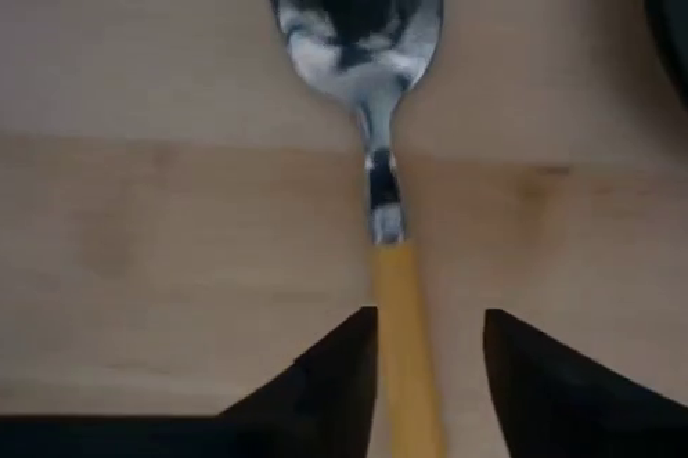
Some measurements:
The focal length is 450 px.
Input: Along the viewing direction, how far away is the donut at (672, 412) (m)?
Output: not in the image
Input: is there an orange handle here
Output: yes
